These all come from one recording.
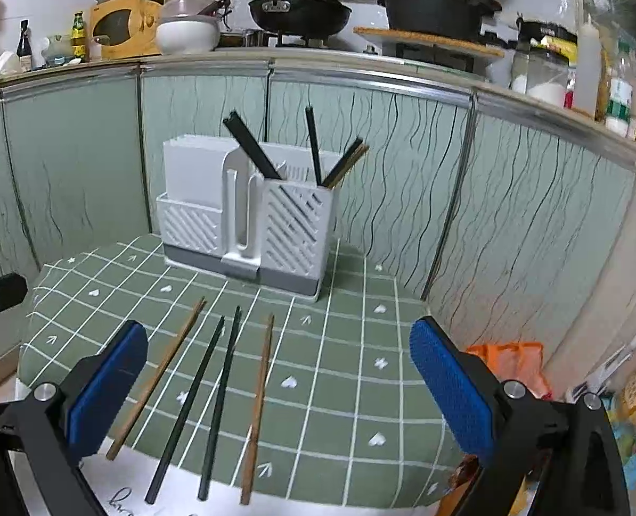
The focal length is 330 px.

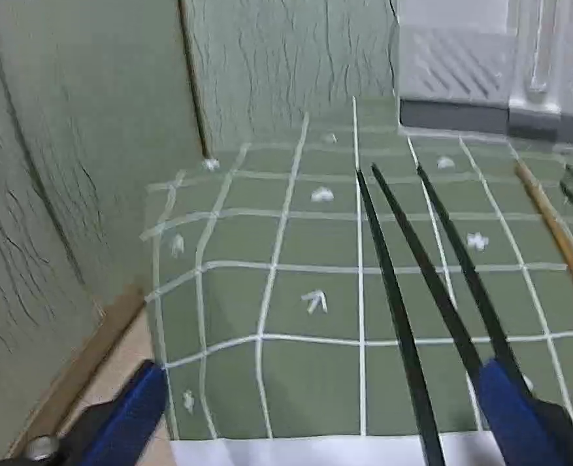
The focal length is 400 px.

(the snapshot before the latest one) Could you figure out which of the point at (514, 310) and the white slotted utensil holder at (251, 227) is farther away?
point at (514, 310)

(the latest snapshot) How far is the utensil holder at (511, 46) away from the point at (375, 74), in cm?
44.7

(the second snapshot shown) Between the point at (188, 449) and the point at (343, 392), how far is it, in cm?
12.0

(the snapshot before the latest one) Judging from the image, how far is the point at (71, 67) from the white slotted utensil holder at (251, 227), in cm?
69.5

